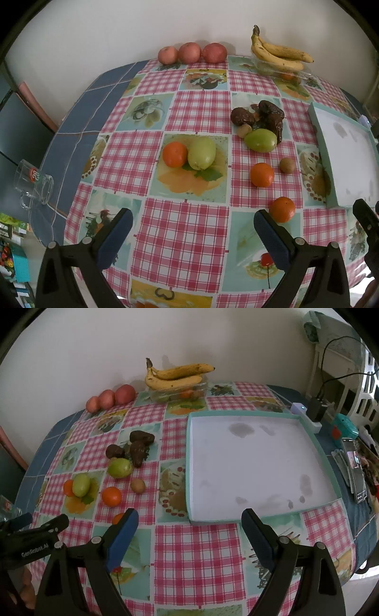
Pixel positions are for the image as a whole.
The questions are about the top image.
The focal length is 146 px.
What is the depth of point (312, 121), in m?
0.222
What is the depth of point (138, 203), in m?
0.207
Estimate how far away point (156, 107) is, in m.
0.297
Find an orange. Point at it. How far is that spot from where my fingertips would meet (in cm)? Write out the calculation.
Where the fingertips would meet: pixel (191, 204), depth ≈ 13.1 cm
Orange: pixel (174, 154), depth ≈ 20.4 cm
Ahead = object depth − fingertip depth = 20.4 − 13.1 = 7.3 cm
Right of the fingertips ≈ -2.4 cm
Down from the fingertips ≈ -5.2 cm
Total distance = √(ahead² + right² + down²) = √(7.3² + (-2.4)² + (-5.2)²) = 9.3 cm
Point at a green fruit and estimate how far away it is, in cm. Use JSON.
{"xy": [202, 153], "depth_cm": 19.6}
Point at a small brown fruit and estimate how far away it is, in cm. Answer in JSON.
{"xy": [287, 165], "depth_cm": 18.3}
